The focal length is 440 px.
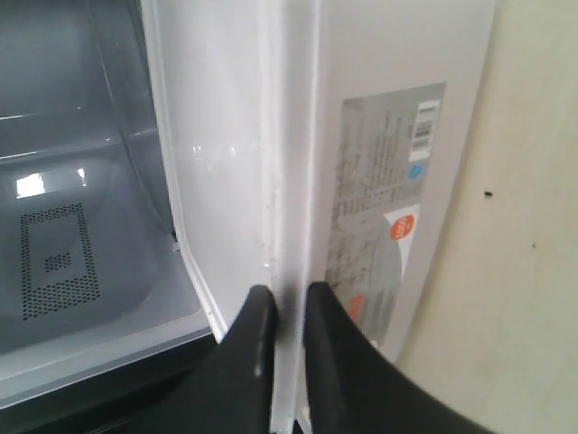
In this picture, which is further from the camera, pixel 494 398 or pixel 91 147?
pixel 91 147

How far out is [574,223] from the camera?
106mm

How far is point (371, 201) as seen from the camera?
0.12 m

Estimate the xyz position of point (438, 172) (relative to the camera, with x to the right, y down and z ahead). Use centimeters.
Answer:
(4.3, -0.8, 12.8)

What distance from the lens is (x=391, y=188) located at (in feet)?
0.40

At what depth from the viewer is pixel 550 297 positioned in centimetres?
11.7

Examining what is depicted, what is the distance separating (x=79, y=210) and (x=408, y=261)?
36.4 cm

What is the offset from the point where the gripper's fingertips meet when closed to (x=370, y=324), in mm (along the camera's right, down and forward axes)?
(26, 7, 27)

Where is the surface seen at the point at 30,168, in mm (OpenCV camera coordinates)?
(-260, -32, 453)

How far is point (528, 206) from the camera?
0.12 meters

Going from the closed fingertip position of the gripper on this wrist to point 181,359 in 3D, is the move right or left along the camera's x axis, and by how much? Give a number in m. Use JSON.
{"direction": "left", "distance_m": 0.072}

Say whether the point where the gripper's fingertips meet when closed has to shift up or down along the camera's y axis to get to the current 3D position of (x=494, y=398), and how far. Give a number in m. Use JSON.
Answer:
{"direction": "down", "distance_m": 0.029}

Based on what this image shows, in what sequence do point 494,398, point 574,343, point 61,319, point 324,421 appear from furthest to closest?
1. point 61,319
2. point 494,398
3. point 574,343
4. point 324,421

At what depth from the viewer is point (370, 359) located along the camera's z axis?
81mm

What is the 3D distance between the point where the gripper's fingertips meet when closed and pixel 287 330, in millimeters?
12

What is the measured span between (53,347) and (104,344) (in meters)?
0.03

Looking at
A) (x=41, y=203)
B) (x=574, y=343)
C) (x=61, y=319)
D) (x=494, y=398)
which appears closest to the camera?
(x=574, y=343)

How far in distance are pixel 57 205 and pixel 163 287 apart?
161mm

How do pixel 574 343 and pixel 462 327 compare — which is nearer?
pixel 574 343

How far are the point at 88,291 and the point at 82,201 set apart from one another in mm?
125

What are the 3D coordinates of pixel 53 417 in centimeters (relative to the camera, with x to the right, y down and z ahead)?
(-13.9, 12.8, 26.6)

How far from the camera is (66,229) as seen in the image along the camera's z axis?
39.9cm

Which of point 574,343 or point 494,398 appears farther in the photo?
point 494,398

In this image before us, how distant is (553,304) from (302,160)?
0.08 metres

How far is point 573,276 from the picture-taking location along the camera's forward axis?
0.360 feet

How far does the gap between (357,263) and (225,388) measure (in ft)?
0.21

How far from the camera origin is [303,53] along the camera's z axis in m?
0.09
